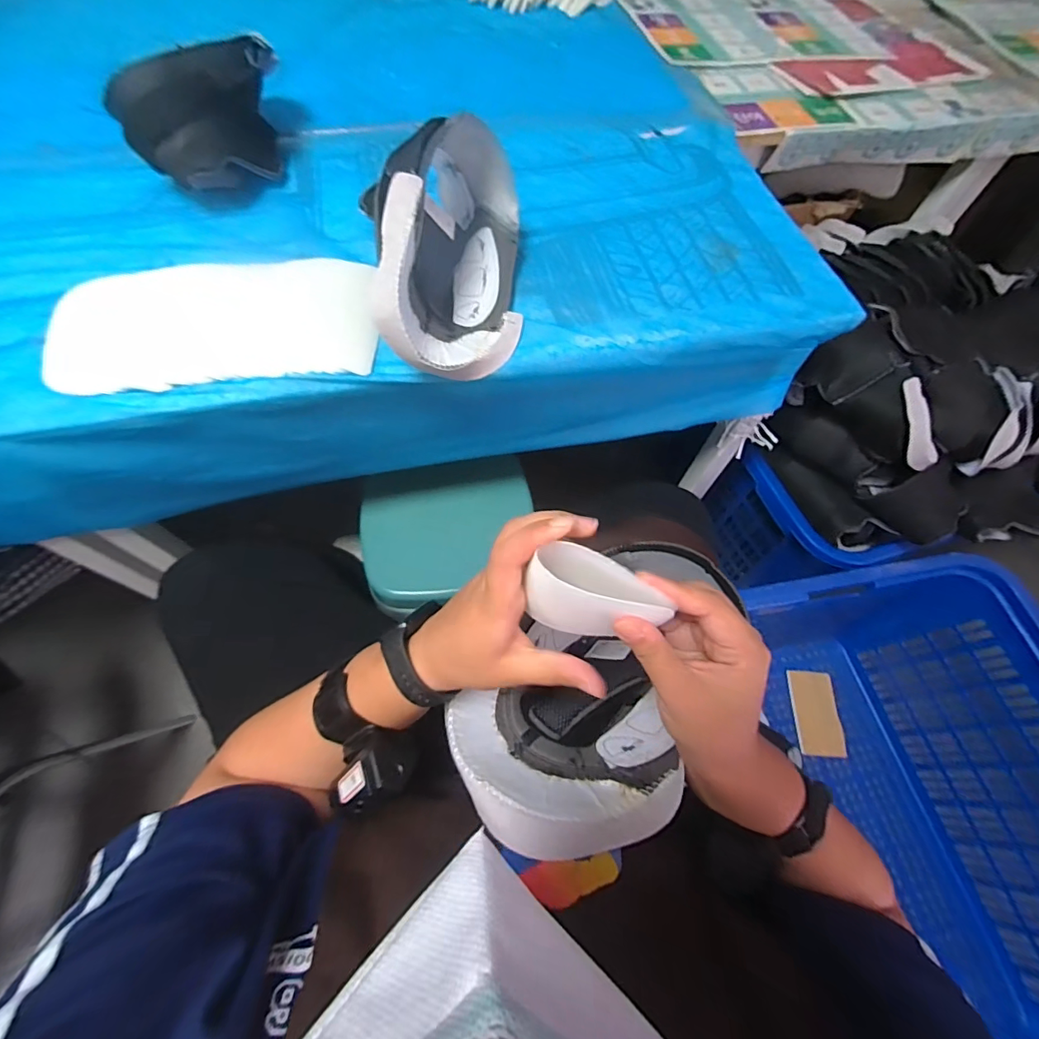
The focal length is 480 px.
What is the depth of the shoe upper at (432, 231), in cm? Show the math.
Opposite edges: (435, 117), (463, 381)
Real span: about 26.9 cm
Apparent span = sqrt((463 - 435)^2 + (381 - 117)^2) = 265 px
Distance from the camera = focal length * real span / apparent span = 480 * 26.9 / 265 = 48.7 cm
